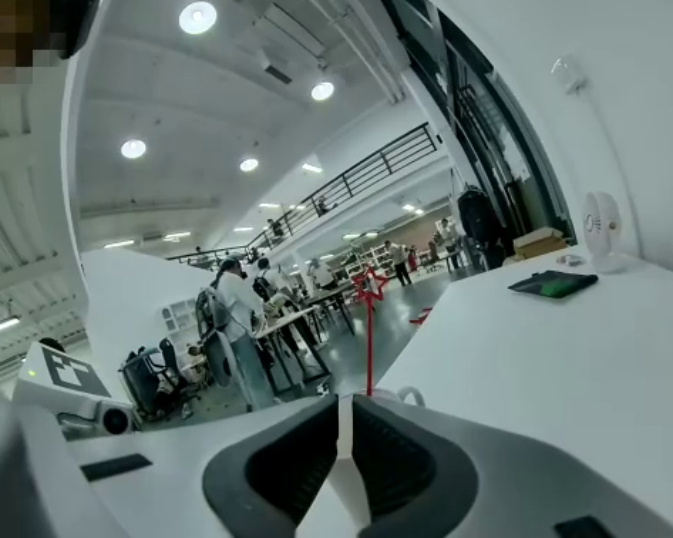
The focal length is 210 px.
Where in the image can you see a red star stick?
(367, 342)

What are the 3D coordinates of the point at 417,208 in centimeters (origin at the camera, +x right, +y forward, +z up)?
(197.8, 504.0, 151.1)

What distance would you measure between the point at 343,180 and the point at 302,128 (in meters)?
1.665

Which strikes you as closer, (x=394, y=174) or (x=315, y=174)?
(x=394, y=174)

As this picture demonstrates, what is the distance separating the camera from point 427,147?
4.321 meters

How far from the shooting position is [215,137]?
414.1 centimetres

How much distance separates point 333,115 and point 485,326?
5.803 meters

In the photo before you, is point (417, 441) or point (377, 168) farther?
point (377, 168)

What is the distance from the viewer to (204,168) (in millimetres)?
4770

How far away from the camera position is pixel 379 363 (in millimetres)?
1965

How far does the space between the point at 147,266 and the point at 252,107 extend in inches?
165.03

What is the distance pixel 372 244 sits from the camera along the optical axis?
559.8 centimetres

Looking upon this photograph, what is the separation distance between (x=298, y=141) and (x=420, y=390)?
603.7 centimetres

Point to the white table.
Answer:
(566, 353)

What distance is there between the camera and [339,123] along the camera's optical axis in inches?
188.63

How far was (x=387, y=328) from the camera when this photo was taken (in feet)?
9.246

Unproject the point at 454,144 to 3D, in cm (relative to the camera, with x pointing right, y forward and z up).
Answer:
(218.6, 349.0, 239.0)

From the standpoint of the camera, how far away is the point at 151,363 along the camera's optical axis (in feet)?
8.539

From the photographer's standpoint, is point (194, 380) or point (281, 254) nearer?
point (194, 380)
